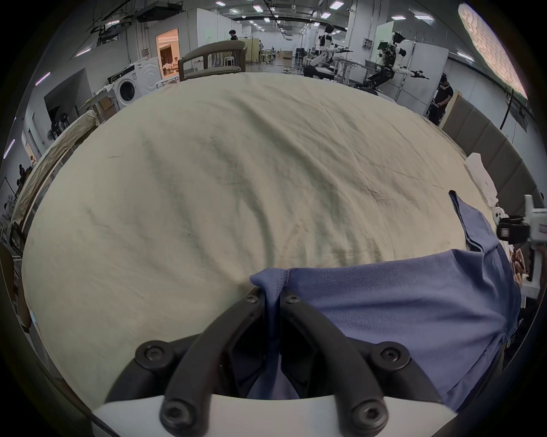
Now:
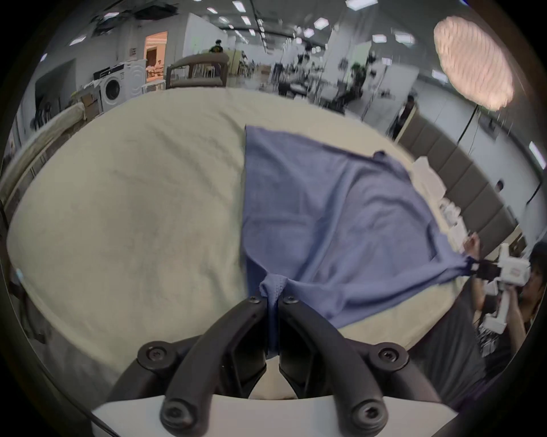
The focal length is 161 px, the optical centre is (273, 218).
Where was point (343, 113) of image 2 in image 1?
[375, 94]
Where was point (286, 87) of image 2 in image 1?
[311, 70]
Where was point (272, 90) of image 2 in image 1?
[297, 74]
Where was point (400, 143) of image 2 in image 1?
[444, 131]
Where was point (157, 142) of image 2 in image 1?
[143, 154]
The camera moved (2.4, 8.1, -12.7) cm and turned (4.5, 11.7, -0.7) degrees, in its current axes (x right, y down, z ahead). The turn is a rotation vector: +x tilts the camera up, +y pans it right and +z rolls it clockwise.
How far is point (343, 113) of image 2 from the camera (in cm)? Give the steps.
Same point in image 1: (375, 94)
Lens distortion: too large to triangulate
Depth by eye ~ 211.9 cm
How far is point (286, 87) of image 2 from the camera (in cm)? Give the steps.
Same point in image 1: (311, 70)
Lens distortion: too large to triangulate
Depth by eye ~ 299.3 cm
